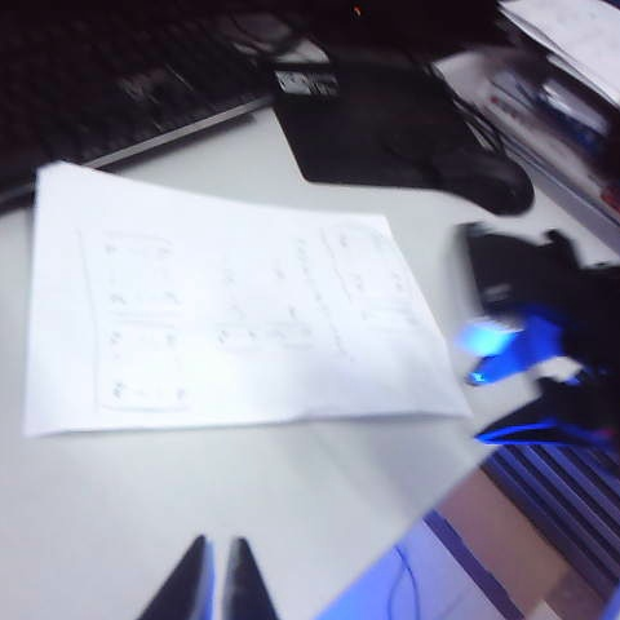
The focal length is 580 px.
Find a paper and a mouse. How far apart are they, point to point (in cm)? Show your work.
Paper: at (187, 309), depth ≈ 40.5 cm
Mouse: at (478, 175), depth ≈ 58.0 cm
Offset in the image plane ≈ 29.2 cm
Depth offset = 58.0 - 40.5 = 17.5 cm
Straight-line distance = √(offset in the image plane² + depth offset²) = √(29.2² + 17.5²) = 34.0 cm
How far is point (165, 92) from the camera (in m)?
0.498
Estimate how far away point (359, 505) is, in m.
0.346
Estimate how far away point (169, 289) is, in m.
0.412
